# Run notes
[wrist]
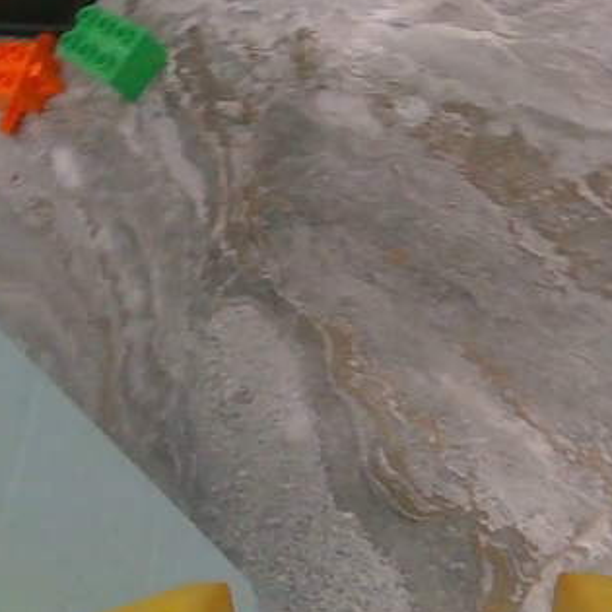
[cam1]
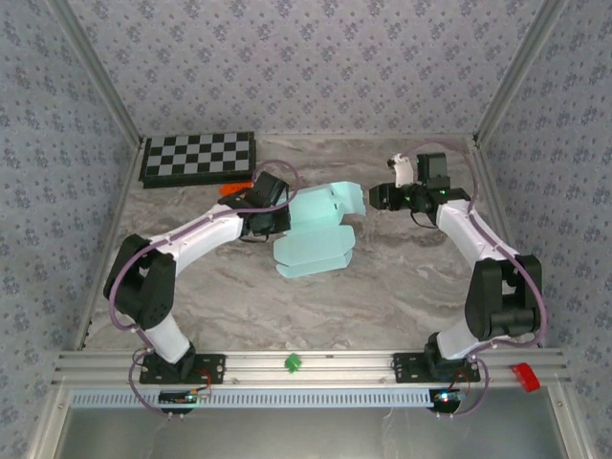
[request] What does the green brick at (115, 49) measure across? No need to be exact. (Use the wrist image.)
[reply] 3 cm.
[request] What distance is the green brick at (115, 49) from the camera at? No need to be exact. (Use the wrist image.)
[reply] 37 cm.
